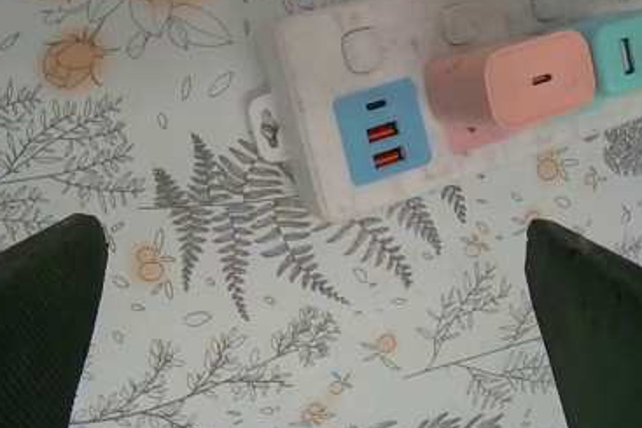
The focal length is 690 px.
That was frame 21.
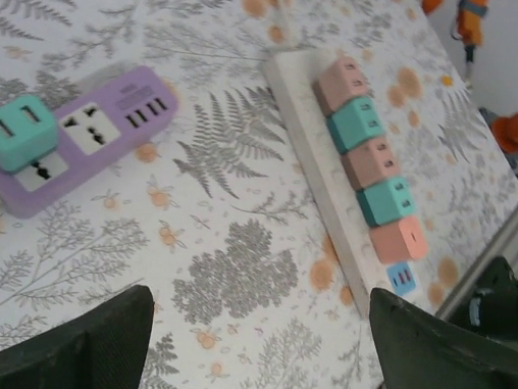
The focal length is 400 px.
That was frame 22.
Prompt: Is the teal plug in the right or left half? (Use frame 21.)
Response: Right.

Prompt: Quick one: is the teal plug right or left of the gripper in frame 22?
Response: Left.

